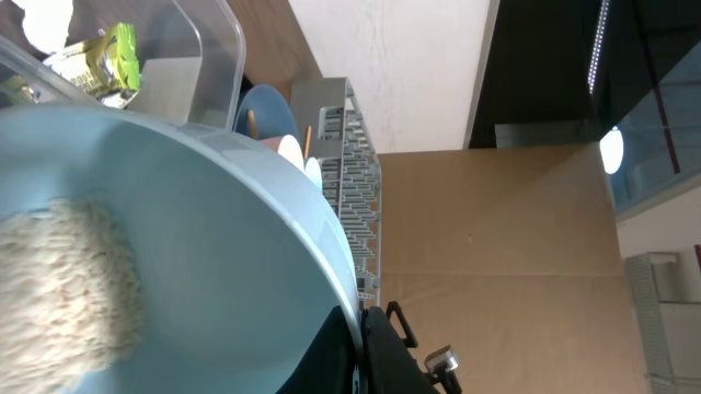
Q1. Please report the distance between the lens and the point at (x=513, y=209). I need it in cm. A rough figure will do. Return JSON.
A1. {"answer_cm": 110}

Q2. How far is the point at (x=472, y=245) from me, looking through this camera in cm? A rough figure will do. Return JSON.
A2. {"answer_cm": 109}

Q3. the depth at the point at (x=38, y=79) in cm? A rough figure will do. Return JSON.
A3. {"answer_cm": 13}

